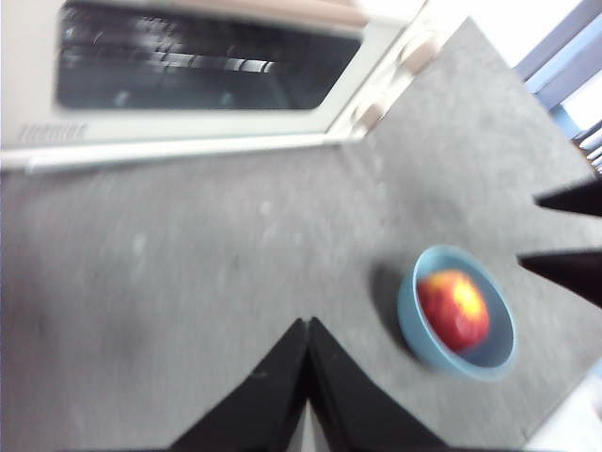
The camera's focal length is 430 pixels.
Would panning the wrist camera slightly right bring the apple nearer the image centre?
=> Yes
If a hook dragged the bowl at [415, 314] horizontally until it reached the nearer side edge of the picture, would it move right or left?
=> Right
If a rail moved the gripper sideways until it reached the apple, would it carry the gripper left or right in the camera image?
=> Right
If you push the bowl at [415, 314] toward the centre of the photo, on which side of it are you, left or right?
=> Right
